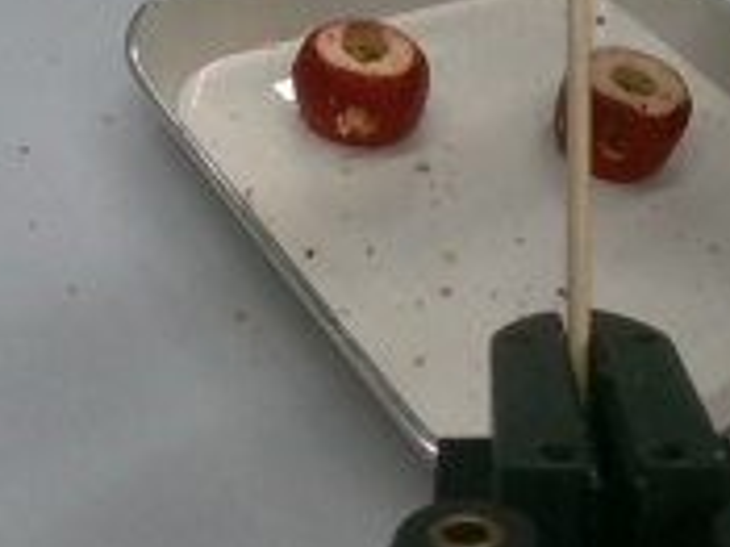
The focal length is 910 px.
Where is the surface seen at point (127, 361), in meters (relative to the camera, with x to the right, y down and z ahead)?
(-0.041, 0.016, 0.164)

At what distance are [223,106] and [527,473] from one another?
0.153 metres

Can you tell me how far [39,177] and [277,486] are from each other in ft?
0.281

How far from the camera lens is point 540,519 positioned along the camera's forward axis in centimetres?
7.3

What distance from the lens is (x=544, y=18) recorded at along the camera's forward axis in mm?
250

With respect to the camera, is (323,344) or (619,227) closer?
(323,344)

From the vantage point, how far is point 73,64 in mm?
218

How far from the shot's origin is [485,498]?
0.078 metres

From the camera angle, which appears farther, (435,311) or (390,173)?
(390,173)

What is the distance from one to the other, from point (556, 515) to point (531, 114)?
0.160 m

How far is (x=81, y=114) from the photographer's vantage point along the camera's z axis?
0.207 m

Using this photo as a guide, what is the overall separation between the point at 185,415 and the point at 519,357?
8.1cm

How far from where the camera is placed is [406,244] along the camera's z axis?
186 millimetres

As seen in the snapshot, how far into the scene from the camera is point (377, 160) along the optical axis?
0.203 meters

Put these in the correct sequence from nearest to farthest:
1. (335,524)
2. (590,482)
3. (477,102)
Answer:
1. (590,482)
2. (335,524)
3. (477,102)

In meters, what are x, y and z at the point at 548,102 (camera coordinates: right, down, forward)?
(0.046, -0.042, 0.224)

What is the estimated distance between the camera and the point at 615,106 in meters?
0.194

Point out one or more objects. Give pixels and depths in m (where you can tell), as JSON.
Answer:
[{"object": "thin wooden skewer", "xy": [577, 89]}, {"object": "white metal tray", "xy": [223, 14], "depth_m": 0.217}]
